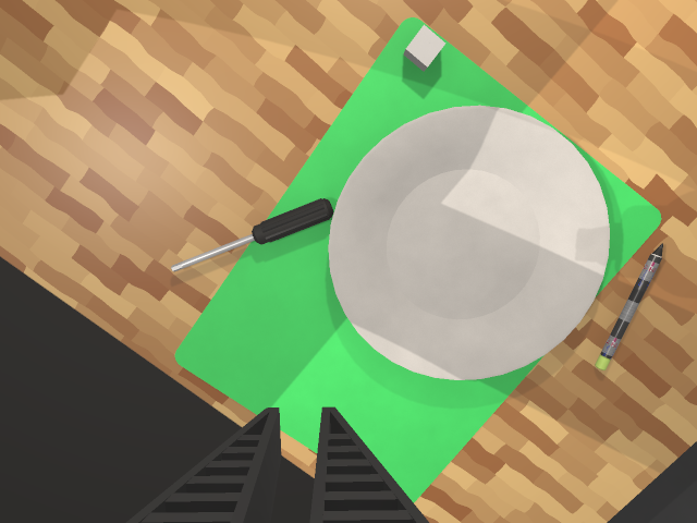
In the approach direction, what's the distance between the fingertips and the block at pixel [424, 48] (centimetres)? approx. 29.1 cm
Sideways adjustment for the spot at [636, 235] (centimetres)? right by 26.0 cm
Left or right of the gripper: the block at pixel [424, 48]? right
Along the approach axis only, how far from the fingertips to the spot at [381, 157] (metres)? approx. 0.292 m
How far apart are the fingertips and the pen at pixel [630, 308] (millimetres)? approx. 400 mm
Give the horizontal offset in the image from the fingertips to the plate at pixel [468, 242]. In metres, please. right by 0.116 m
